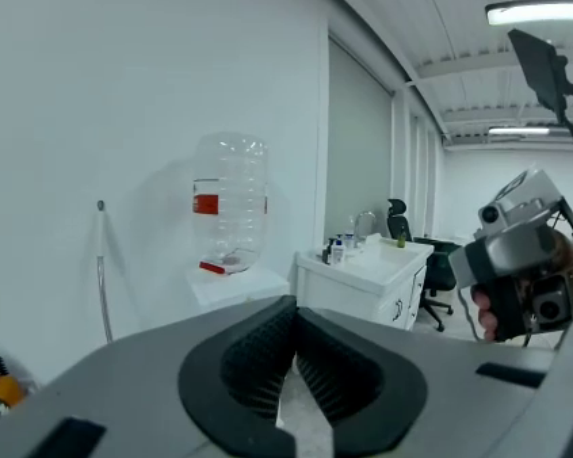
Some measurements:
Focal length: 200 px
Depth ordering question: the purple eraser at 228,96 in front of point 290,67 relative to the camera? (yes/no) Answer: No purple eraser in view, so I can't say.
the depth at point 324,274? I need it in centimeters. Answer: 101.1 centimeters
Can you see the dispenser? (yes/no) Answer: yes
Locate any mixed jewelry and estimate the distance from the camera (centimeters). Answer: This photo doesn't show any mixed jewelry.
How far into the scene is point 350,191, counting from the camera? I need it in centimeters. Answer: 169.3 centimeters
